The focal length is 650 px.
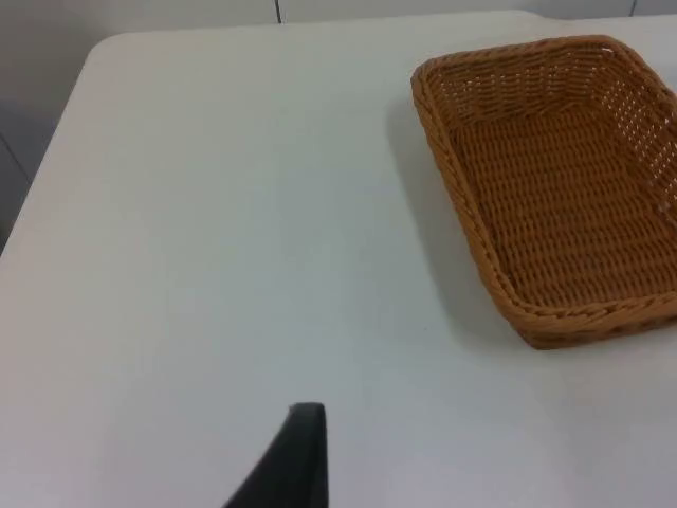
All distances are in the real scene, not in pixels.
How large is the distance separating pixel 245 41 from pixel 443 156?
332mm

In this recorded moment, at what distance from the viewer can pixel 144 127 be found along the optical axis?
0.64 meters

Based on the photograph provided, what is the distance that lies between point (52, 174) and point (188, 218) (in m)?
0.15

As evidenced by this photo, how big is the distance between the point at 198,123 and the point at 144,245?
0.16 meters

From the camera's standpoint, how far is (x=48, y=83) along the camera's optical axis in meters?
0.79

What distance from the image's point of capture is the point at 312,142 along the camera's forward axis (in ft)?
2.00

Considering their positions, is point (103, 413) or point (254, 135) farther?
point (254, 135)

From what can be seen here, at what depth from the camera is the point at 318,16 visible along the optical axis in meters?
0.75

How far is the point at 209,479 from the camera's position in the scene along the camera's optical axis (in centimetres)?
40.4

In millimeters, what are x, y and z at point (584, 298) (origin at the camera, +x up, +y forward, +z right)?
(-24, 472, 175)

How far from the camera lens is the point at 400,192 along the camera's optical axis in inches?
22.07

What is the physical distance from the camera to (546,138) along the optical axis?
58.9cm

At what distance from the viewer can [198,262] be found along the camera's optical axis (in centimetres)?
52.0

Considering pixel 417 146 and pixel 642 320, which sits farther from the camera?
pixel 417 146

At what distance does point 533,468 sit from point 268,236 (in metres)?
0.27

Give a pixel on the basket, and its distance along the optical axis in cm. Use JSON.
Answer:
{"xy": [455, 180], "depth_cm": 49.6}

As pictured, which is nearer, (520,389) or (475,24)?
(520,389)

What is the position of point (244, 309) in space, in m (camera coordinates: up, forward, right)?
(-0.033, 0.487, -0.073)
